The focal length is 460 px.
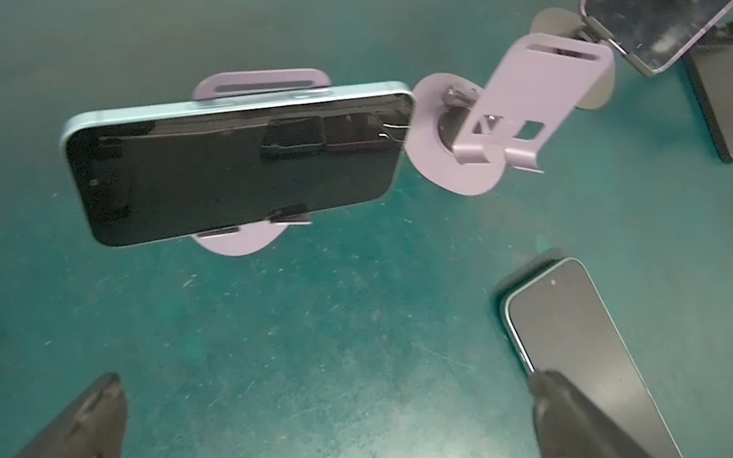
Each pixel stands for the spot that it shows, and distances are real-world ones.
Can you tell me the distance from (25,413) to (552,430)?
24.9 centimetres

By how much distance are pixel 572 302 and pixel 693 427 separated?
0.376 ft

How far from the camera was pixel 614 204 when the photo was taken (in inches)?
14.51

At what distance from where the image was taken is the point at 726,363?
14.83 inches

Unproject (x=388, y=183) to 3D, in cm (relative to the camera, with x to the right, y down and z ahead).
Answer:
(1.1, -2.4, 24.4)

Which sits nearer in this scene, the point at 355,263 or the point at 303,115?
the point at 303,115

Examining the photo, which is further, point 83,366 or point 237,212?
point 83,366

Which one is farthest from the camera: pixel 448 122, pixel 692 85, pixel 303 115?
pixel 692 85

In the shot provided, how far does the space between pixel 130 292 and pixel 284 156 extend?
12.5 cm

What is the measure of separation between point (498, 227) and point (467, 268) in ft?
0.12

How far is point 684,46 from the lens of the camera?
1.012 feet

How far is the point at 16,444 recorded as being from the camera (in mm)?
232

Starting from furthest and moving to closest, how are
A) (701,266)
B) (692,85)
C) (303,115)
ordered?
1. (692,85)
2. (701,266)
3. (303,115)

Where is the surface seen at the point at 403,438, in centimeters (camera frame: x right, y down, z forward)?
(1.9, 10.9, 29.4)

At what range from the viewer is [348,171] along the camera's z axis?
0.739 feet

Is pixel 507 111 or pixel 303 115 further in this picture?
pixel 507 111

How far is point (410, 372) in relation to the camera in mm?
300

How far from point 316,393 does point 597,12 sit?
29.0 centimetres

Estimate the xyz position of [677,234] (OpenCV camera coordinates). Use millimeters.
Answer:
(237, 0, 383)

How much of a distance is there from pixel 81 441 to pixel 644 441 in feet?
1.16

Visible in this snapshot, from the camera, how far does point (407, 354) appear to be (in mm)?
301

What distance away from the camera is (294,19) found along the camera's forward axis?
307 mm

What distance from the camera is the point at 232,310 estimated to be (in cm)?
27.1
